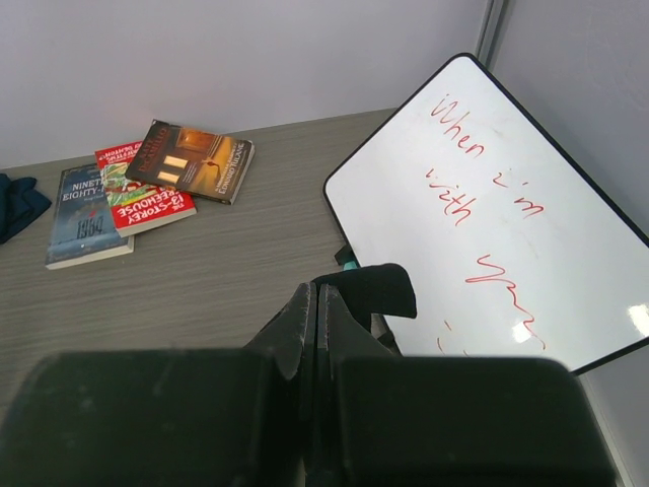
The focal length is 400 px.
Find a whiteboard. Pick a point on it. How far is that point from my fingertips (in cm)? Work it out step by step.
Where the fingertips would meet: pixel (318, 291), depth ~ 14.9 cm
Whiteboard: pixel (525, 264), depth ~ 43.6 cm
Ahead = object depth - fingertip depth = 43.6 - 14.9 = 28.7 cm
Right of the fingertips ~ 22.3 cm
Down from the fingertips ~ 0.5 cm
Distance = sqrt(ahead**2 + right**2 + down**2) = sqrt(28.7**2 + 22.3**2 + 0.5**2) = 36.3 cm
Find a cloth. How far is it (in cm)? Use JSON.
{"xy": [23, 203], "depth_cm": 72.1}
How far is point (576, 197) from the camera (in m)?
0.415
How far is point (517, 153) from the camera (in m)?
0.463
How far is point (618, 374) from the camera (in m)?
0.481
